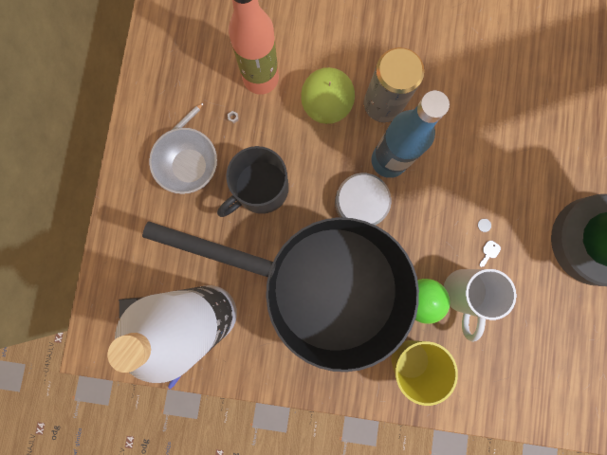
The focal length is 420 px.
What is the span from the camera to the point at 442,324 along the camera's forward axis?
652 millimetres

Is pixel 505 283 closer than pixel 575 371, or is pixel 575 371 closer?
pixel 505 283

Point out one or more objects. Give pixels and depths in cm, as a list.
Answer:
- cup (424, 372): 64.0 cm
- ball (432, 301): 59.0 cm
- mug (483, 296): 65.3 cm
- can (363, 198): 63.6 cm

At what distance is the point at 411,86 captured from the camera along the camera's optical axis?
0.564 meters

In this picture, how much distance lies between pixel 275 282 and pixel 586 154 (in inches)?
21.63

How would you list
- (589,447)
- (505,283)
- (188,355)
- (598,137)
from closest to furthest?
(188,355)
(505,283)
(589,447)
(598,137)

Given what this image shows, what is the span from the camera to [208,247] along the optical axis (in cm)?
53.1

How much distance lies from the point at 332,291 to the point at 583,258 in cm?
38.4

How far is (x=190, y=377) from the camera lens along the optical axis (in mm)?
641

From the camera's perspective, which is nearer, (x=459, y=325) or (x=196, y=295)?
(x=196, y=295)

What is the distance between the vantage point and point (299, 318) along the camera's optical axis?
2.124ft

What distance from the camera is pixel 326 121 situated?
0.642 meters

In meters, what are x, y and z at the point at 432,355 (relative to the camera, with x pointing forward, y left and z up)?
(0.623, -0.194, -0.193)

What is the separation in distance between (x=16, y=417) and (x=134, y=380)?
1.075 meters

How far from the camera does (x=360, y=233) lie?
643mm

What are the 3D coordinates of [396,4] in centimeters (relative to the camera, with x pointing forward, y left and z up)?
(70.5, -15.9, 37.9)

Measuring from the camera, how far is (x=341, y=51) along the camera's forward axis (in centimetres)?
69.6

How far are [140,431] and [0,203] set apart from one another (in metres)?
0.977
